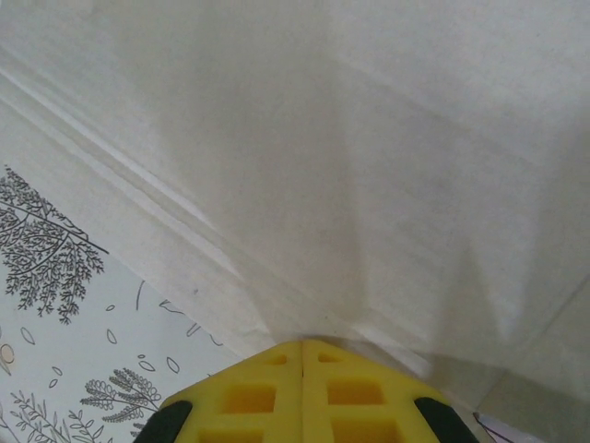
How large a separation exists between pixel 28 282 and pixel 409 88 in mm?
142

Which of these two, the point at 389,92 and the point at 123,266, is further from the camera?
the point at 123,266

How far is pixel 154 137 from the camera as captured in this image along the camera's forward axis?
107 mm

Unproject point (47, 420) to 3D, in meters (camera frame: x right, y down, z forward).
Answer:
(-0.092, 0.073, 0.130)

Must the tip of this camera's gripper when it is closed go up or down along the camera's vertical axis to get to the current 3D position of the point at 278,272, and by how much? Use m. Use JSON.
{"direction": "up", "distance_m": 0.022}

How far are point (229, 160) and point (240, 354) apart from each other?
0.055 meters

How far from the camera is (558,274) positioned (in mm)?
76

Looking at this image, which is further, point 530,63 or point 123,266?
point 123,266

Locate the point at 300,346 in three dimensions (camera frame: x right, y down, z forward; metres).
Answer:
(0.001, 0.030, 0.086)

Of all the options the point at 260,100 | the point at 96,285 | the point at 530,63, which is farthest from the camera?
the point at 96,285

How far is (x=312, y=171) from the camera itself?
0.092m

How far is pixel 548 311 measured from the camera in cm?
7.7

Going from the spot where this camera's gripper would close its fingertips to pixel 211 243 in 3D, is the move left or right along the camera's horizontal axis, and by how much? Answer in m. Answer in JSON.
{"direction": "left", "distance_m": 0.026}

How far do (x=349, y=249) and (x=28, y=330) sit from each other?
0.124 meters

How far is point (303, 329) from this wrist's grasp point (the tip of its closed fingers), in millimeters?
7

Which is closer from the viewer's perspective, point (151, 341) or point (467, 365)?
point (467, 365)

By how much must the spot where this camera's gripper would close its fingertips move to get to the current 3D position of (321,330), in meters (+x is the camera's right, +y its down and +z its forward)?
(0.005, -0.007, 0.001)

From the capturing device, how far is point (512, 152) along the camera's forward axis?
7.7 cm

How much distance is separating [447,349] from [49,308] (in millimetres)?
130

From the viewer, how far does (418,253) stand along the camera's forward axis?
0.278ft

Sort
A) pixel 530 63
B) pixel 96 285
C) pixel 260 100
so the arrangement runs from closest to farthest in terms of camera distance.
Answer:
pixel 530 63
pixel 260 100
pixel 96 285

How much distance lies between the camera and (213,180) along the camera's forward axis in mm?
101

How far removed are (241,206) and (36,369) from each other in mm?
104

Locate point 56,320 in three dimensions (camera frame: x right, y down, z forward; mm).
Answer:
(-85, 35, 125)

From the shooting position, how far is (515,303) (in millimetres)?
79

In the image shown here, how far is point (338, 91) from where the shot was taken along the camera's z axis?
88 mm

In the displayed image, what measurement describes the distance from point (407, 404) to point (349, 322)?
3.1 cm
